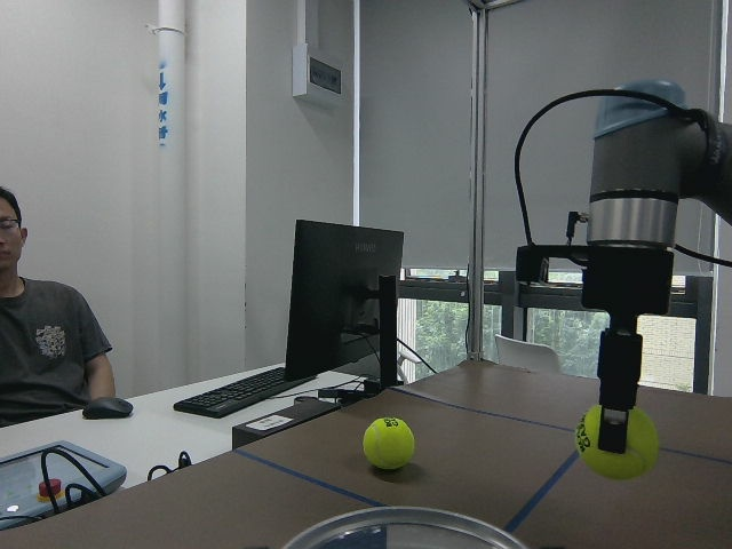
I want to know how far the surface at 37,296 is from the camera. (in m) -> 1.59m
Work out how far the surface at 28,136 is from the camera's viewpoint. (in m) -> 2.26m
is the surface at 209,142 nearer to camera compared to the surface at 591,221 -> no
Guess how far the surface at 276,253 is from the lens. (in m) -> 2.57m
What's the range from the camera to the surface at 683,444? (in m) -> 0.81m
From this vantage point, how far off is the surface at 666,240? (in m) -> 0.44m
